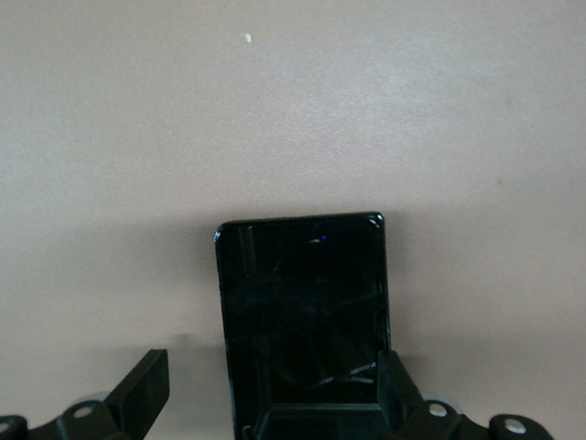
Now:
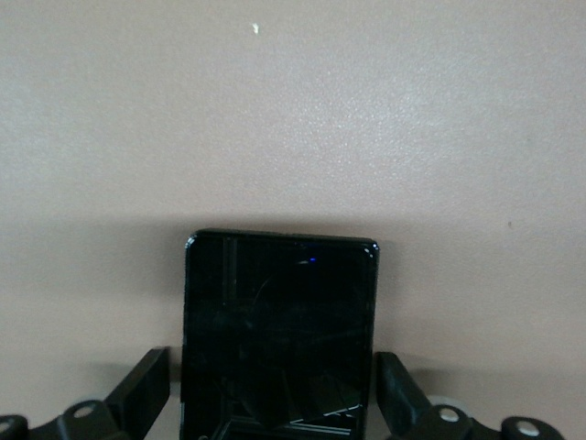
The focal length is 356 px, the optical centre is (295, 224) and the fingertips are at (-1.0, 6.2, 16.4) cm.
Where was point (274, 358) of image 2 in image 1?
[303, 326]
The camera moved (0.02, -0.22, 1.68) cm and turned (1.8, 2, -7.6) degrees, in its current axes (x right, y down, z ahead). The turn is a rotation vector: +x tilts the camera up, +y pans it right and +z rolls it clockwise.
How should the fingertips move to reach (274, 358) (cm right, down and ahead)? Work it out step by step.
Same point in image 1: (303, 326)
Lens distortion: small
With the camera's turn undone = (303, 326) rotated by (-1.8, -2, 7.6) degrees = (276, 338)
Parallax in y = 338 − 358 = -20 px
Pixels from centre = 338 − 224 = 114 px
Depth = (focal length × move down − pixels from centre × move ahead) ÷ parallax = (356 × (-0.22) − 114 × 1.68) ÷ (-20) = (-78.32 − 191.52) ÷ (-20) = -269.84 ÷ (-20) = 13.5 cm
Right of the camera = (x − centre x) × depth ÷ focal length = (274 − 295) × 13.5 ÷ 356 = -0.8 cm
Down from the camera = (y − centre y) × depth ÷ focal length = (358 − 224) × 13.5 ÷ 356 = 5.1 cm
Offset = (right, down, depth) − fingertips = (-0.8, 5.1, 13.5) − (-1.0, 6.2, 16.4) = (0.2, -1.1, -2.9) cm
Between the fingers? maybe
